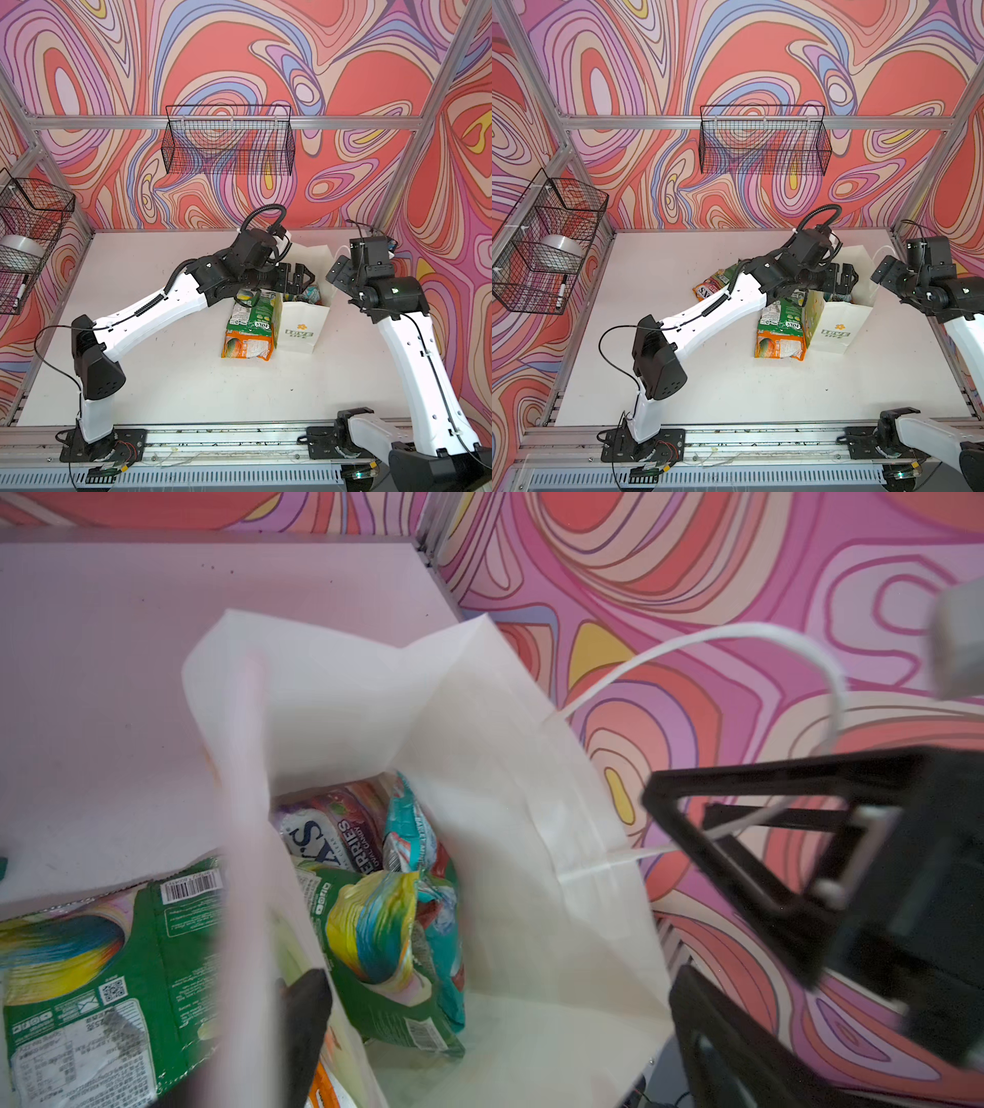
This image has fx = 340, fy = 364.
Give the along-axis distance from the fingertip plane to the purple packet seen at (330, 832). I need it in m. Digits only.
0.164

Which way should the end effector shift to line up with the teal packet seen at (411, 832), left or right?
left

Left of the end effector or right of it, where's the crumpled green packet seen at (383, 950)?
left

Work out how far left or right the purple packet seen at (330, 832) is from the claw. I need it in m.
left by 0.124

